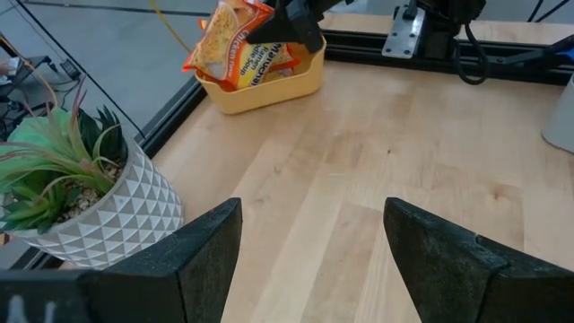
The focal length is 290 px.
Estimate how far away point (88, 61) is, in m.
2.546
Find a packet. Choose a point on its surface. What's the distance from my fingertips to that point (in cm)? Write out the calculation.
Where the fingertips would meet: at (316, 215), depth ≈ 11.0 cm
Packet: at (234, 63), depth ≈ 42.5 cm
Ahead = object depth - fingertip depth = 42.5 - 11.0 = 31.5 cm
Right of the fingertips ≈ -9.1 cm
Down from the fingertips ≈ -16.7 cm
Straight-line distance = sqrt(ahead^2 + right^2 + down^2) = sqrt(31.5^2 + (-9.1)^2 + (-16.7)^2) = 36.8 cm
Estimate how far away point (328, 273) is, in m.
0.303
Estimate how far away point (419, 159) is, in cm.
37.4
